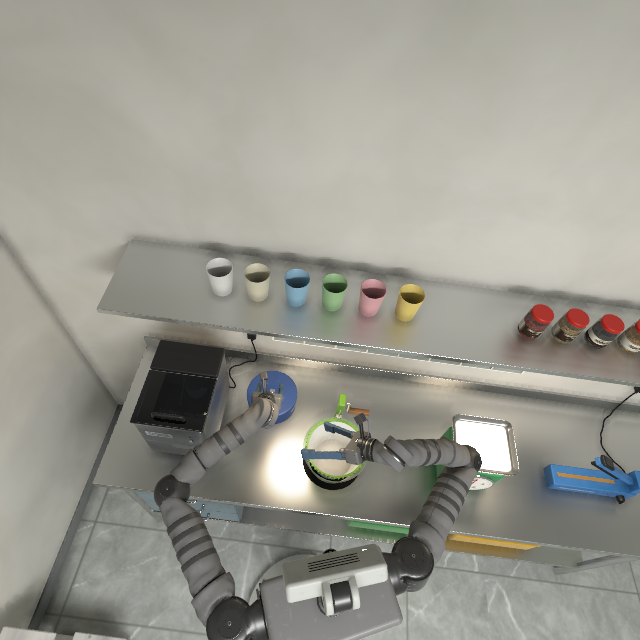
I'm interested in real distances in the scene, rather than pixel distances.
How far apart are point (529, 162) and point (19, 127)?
4.123 ft

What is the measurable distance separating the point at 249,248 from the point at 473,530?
1276 mm

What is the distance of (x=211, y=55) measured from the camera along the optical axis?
91.8cm

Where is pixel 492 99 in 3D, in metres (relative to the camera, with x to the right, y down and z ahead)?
(0.364, -0.465, 0.929)

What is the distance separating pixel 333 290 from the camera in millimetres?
1310

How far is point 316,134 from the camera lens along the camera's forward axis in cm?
103.7

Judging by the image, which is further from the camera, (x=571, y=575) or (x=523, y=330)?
(x=571, y=575)

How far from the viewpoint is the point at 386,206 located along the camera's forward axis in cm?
118.6

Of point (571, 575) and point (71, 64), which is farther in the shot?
point (571, 575)

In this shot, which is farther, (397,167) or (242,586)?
(242,586)

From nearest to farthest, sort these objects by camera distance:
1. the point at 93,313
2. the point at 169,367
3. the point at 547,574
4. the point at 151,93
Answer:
the point at 151,93 → the point at 169,367 → the point at 93,313 → the point at 547,574

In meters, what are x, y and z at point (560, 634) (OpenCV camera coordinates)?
(1.180, 1.543, 2.161)

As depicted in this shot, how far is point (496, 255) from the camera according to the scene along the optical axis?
1.288m

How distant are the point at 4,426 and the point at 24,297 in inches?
18.61

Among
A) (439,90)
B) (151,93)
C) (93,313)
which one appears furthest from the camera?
(93,313)

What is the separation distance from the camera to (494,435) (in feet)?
5.124

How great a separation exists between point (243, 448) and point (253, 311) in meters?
0.677

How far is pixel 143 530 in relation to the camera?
2.263 metres

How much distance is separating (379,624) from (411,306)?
786mm

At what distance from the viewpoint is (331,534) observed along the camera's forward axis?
6.964 ft

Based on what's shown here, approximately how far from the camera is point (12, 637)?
5.203 feet

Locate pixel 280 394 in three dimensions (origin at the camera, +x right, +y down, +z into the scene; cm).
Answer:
(-13.3, 25.1, 148.3)

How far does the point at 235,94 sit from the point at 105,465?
1.356 metres
